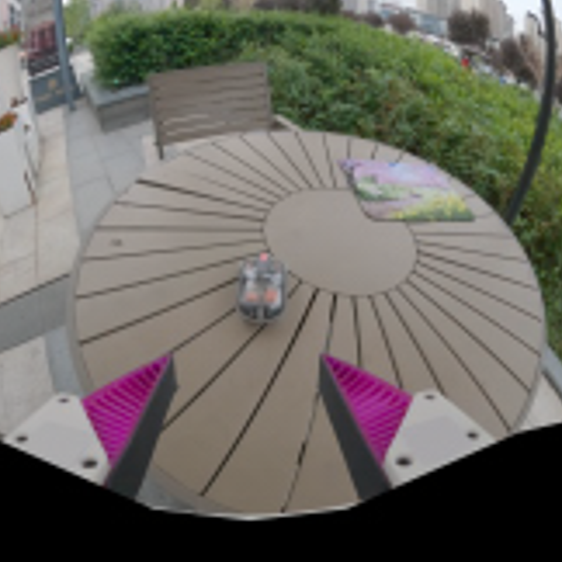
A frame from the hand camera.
Which is more close to camera, pixel (241,98) or pixel (293,206)? Answer in a sentence.
Pretty sure it's pixel (293,206).
Which would the camera see as farther away: pixel (185,386) or pixel (8,289)? Answer in a sentence.
That's pixel (8,289).
how far away is pixel (50,227) from the camera in this shot
(Unit: centimetres) Tell me briefly.
Depth: 155.4 centimetres.
depth of pixel (254,175)
(Unit: centimetres) Tell me briefly.
Looks like 57.4 centimetres.
Give me the depth of pixel (227,95). (Unit: centimetres) Tell me briefly.
Close to 102.0 centimetres.
Give the 3D distance separating pixel (254,175) and pixel (293,206). (Unit: centimetres) Tell me briefly.
Estimated: 12.4 centimetres.
